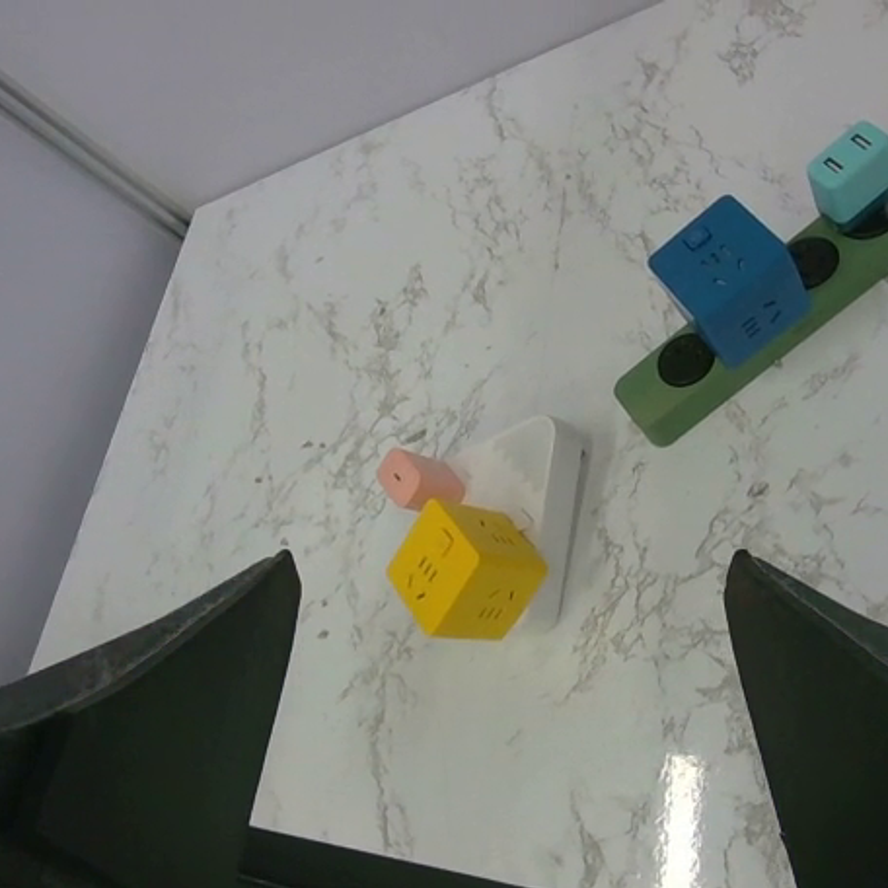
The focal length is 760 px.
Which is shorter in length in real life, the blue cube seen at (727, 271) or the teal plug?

teal plug

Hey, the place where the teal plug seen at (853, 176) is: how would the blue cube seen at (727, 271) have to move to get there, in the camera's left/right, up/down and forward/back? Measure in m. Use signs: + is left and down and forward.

[-0.069, -0.052, 0.001]

